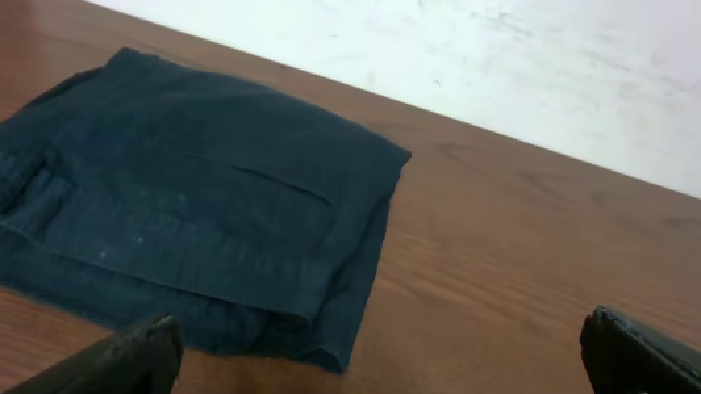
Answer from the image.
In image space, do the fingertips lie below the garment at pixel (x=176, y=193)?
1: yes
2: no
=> 1: yes
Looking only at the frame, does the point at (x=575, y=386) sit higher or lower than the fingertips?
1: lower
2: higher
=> 1: lower
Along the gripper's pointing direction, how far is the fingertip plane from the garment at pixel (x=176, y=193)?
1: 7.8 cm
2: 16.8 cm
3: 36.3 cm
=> 2: 16.8 cm
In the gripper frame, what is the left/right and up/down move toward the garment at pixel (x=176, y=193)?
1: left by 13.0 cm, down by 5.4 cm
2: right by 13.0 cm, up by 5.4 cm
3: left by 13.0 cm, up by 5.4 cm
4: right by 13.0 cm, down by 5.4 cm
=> 1: left by 13.0 cm, down by 5.4 cm
